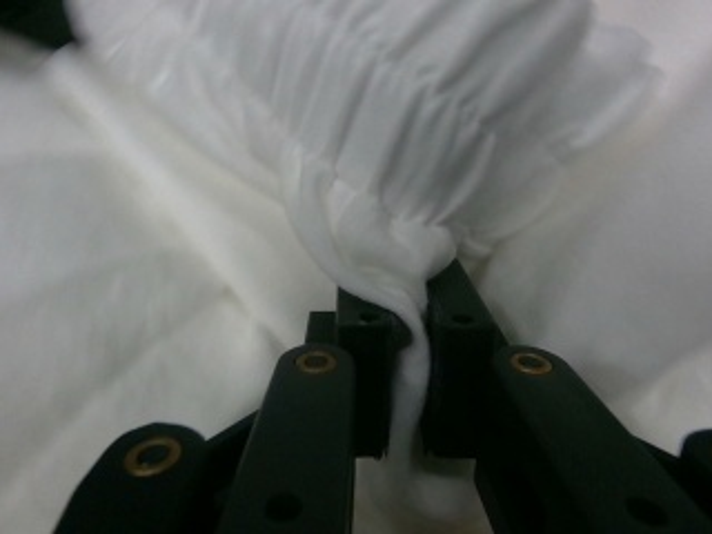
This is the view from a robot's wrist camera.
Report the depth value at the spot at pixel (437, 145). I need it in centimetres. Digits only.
10.5

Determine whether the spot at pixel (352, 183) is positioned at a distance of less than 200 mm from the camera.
Yes

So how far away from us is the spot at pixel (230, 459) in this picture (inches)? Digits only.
2.5

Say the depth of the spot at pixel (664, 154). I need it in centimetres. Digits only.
12.5

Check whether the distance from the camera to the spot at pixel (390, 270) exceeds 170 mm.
No

